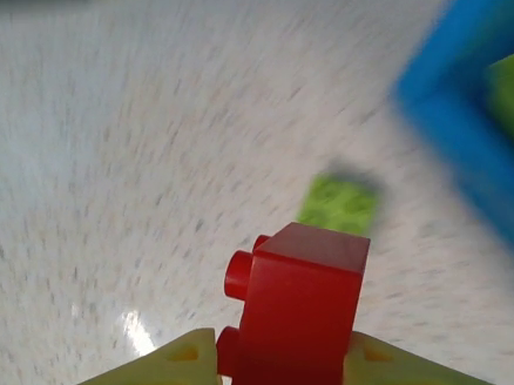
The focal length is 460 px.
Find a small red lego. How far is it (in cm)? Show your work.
Pixel: (299, 278)
Edge pixels: (242, 318), (349, 339)
Span in pixels = √((349 − 242)² + (339 − 318)²) = 109 px
True span ≈ 2.0 cm
Distance from the camera = focal length × true span / span in pixels = 460 × 2.0 / 109 = 8.4 cm
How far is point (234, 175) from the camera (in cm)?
24.6
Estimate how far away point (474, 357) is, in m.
0.207
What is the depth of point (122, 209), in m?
0.256
